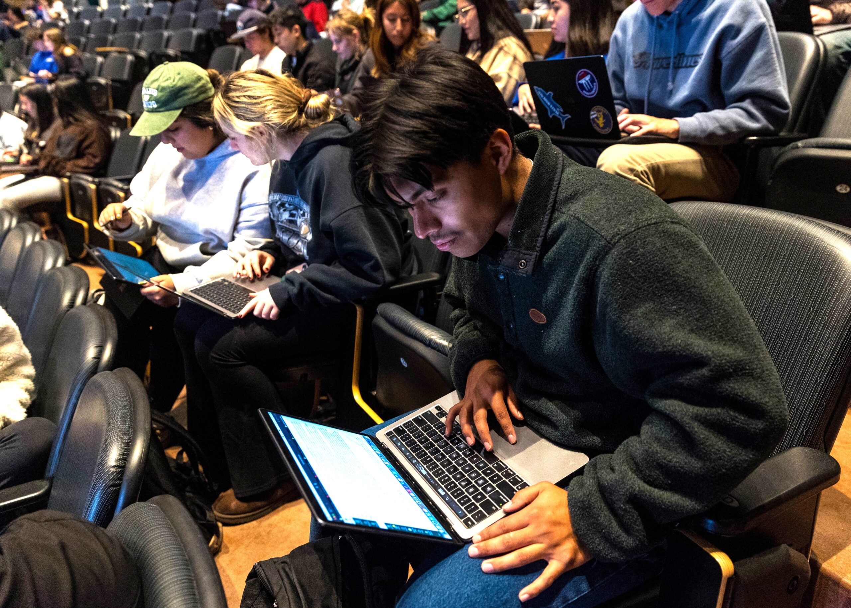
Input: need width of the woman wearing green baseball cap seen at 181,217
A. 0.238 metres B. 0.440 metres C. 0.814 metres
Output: B
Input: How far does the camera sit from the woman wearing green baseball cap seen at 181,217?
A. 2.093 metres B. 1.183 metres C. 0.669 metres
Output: A
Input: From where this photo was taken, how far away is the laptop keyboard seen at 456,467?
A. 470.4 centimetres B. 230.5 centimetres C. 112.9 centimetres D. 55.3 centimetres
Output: C
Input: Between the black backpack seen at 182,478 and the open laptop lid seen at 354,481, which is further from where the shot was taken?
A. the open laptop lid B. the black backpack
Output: B
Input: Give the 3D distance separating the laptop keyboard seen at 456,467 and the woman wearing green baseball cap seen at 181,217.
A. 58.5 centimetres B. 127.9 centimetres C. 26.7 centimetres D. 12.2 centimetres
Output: B
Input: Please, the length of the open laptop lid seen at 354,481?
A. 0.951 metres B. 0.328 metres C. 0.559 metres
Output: B
